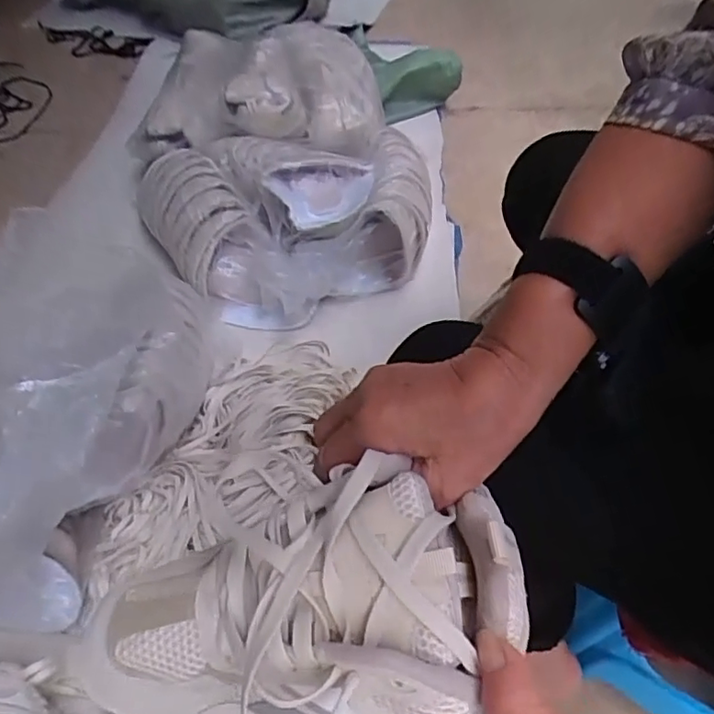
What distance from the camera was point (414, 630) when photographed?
0.238 metres

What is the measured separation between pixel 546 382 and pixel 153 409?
1.595 ft

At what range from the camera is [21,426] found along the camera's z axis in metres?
0.510

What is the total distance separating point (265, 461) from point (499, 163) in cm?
101.7

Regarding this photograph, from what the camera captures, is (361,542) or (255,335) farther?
(255,335)

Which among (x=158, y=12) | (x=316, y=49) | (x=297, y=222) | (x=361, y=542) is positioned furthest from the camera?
(x=158, y=12)

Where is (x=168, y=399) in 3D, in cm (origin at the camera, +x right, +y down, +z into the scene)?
(-21.9, 5.0, 67.9)

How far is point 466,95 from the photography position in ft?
5.078

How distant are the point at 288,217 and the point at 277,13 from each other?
1287 mm

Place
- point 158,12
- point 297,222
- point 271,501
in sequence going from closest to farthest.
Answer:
point 271,501 → point 297,222 → point 158,12

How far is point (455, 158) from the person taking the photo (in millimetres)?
1355

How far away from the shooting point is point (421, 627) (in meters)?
0.239

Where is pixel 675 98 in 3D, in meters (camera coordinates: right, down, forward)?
(0.147, -0.119, 0.270)

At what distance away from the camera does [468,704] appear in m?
0.228

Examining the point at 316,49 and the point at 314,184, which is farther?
the point at 316,49

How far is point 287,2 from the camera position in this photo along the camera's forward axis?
1.919 m

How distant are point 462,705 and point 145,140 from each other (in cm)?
121.4

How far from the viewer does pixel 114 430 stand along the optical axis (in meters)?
0.596

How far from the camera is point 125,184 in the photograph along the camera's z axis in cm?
121.6

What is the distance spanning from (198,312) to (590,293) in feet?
2.329

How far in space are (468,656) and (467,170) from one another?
1.251 metres

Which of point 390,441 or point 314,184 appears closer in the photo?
point 390,441

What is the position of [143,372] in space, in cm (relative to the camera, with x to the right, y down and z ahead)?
(-23.5, 1.7, 64.5)
